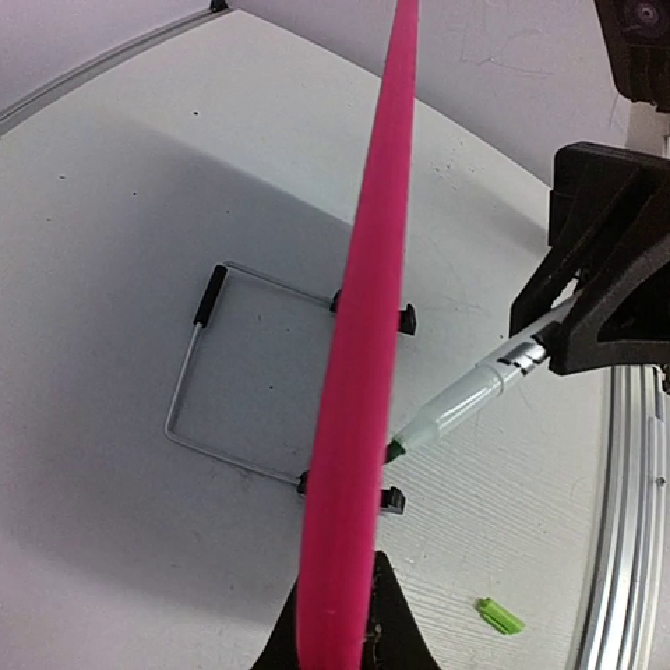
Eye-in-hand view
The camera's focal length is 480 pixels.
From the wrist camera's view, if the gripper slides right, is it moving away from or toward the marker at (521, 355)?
Toward
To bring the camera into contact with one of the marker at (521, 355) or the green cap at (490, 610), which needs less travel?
The marker
